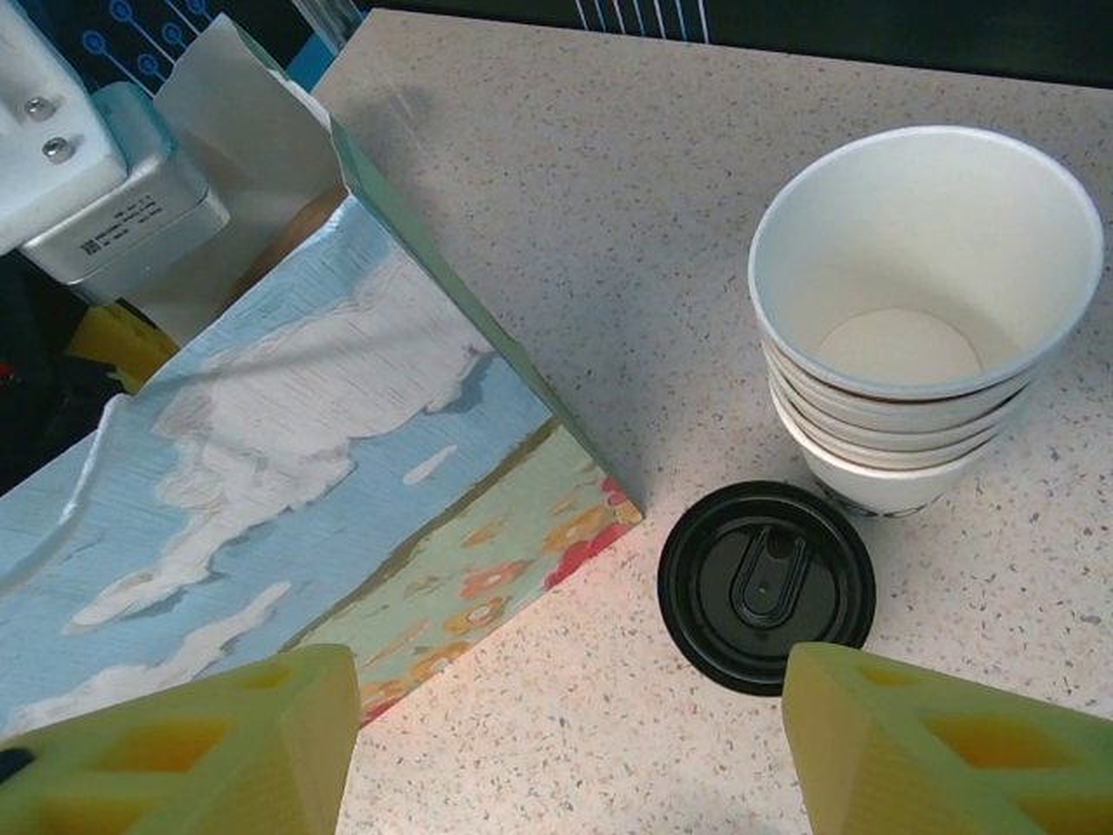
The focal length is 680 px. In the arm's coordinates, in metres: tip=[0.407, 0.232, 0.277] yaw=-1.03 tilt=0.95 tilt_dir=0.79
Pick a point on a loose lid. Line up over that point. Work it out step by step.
Loose lid: pixel (767, 587)
Going straight down, the gripper lands at: (754, 730)
Error right in the image ≈ 0.016 m
Error up in the image ≈ 0.057 m
Image right, in the arm's axes = (cos(yaw), sin(yaw)) = (cos(-1.03), sin(-1.03)) = (0.515, -0.857)
Image up, in the arm's axes = (-sin(yaw), cos(yaw)) = (0.857, 0.515)
Move = error right * image right + error up * image up = 0.016 * (0.515, -0.857) + 0.057 * (0.857, 0.515) = (0.057, 0.016) m
New position = tip + move = (0.407, 0.232) + (0.057, 0.016) = (0.464, 0.248) m
Distance to move = sqrt(0.057^2 + 0.016^2) = 0.059 m
Lined up already (within 0.02 m)? 0.059 >= 0.02, so no
